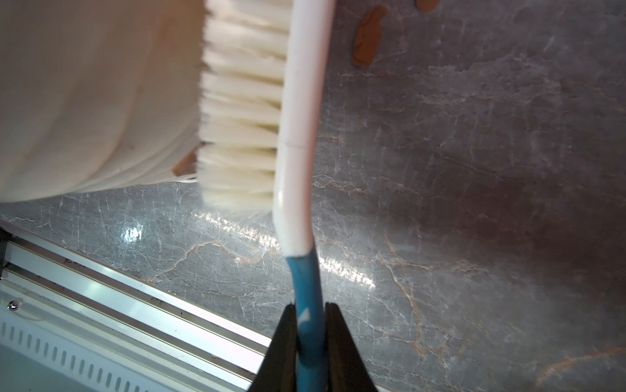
Relative to the camera, point (169, 364) sits at a depth of 8.7 in.
Depth comparison of point (85, 295) and point (337, 116): the farther is point (85, 295).
Point (132, 211) is at a depth of 8.4 in.
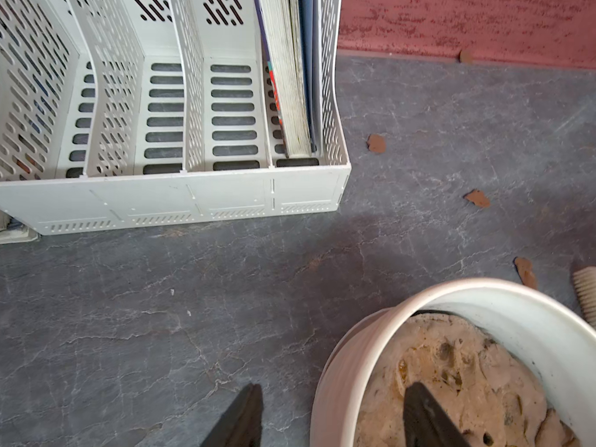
Relative to the camera, the ceramic pot seen at (485, 284) sits at a depth of 6.9 in.
Depth comparison of point (173, 100) and point (109, 296): the farther is point (173, 100).
Point (592, 391) is at a depth of 6.8 in.
